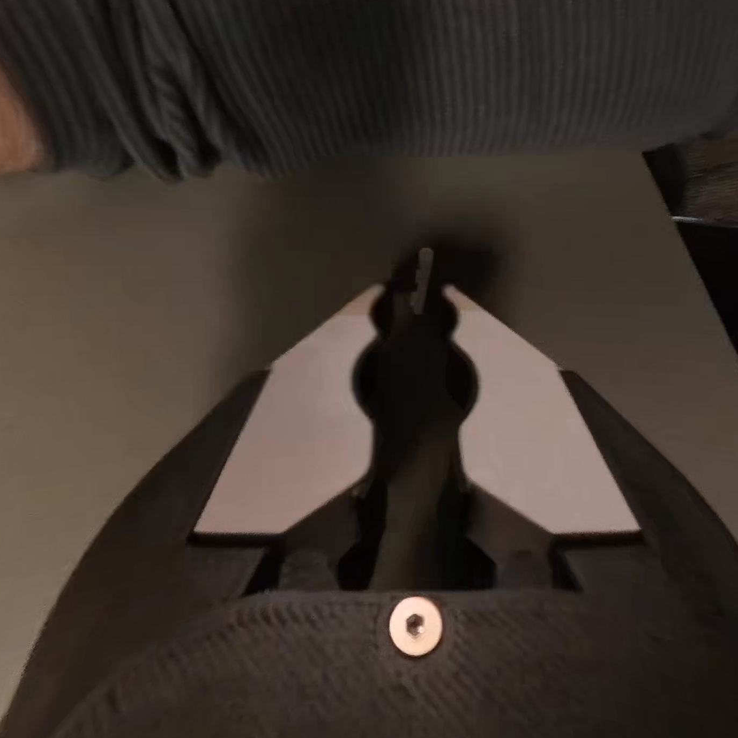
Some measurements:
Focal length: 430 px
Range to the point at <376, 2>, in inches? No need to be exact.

3 in from the camera.

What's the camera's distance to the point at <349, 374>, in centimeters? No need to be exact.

10 cm or so.

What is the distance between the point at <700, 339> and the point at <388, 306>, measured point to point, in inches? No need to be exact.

Roughly 5 in in a straight line.

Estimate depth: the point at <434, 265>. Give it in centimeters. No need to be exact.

Looks like 15 cm.

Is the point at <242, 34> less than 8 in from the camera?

Yes.

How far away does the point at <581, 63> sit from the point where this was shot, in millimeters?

The camera is 96 mm from the point at <581, 63>.

